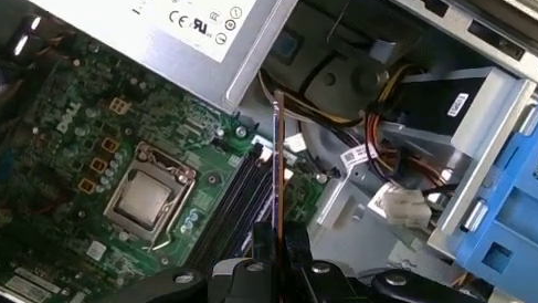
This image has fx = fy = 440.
how wide is the processor socket, more than 4.7 inches? (Y/N)
N
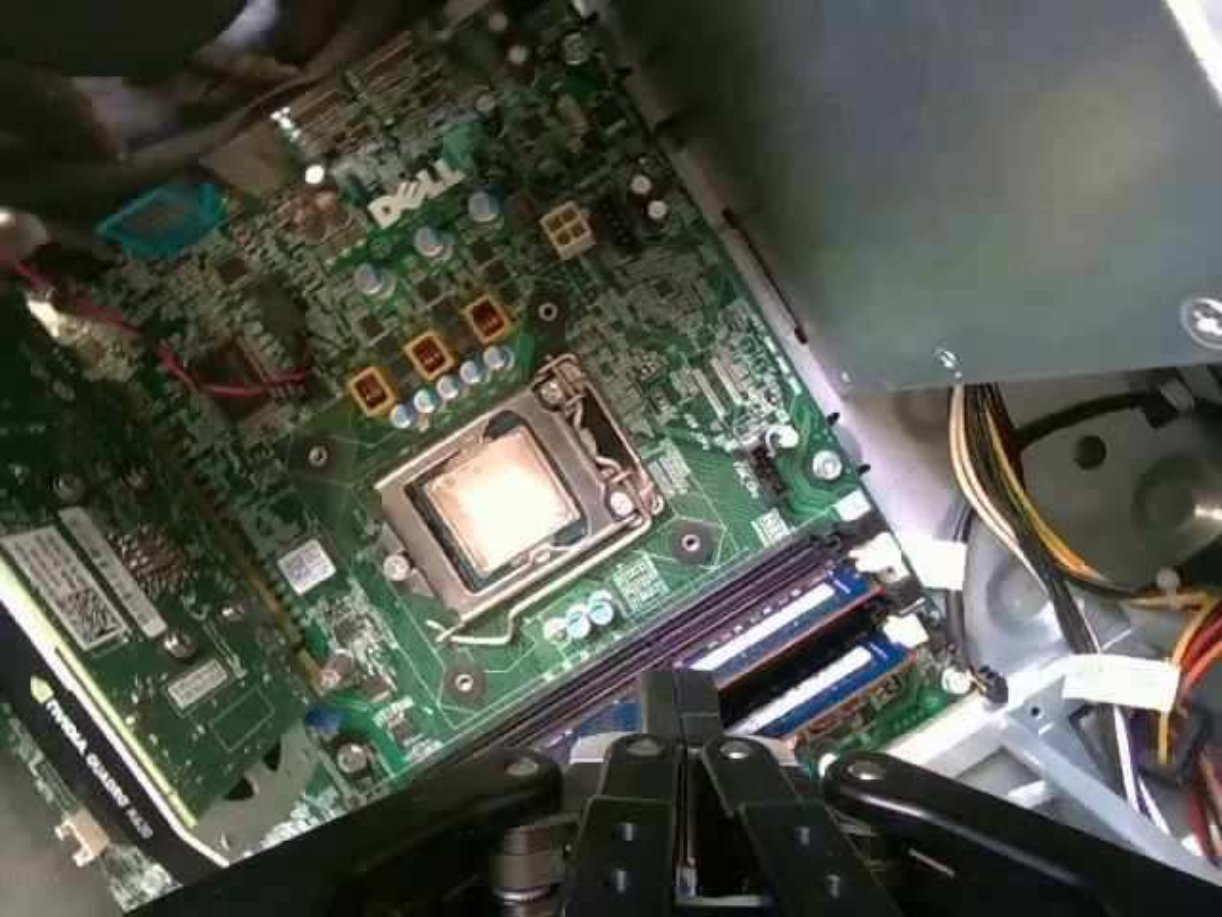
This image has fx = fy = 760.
how wide is the CPU socket, more than 5 inches? (Y/N)
N
